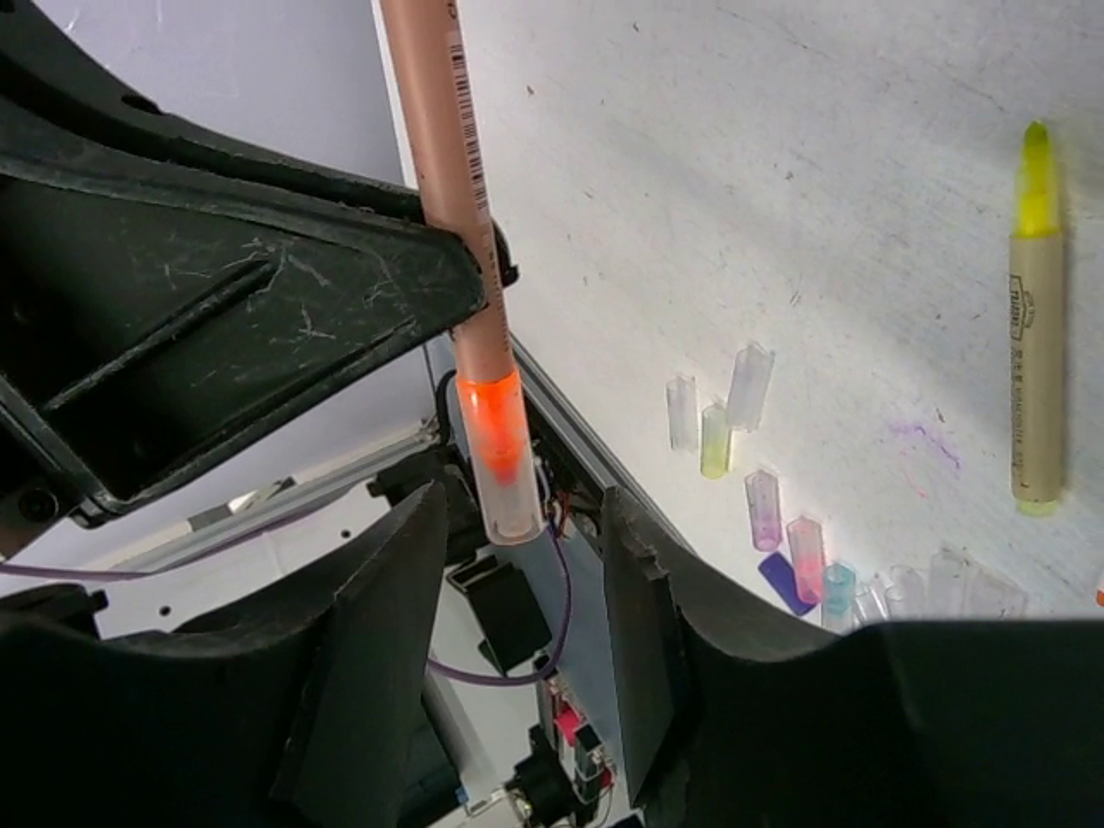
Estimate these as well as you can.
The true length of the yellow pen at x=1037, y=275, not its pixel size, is 10.4cm.
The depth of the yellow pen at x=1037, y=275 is 16.4cm.
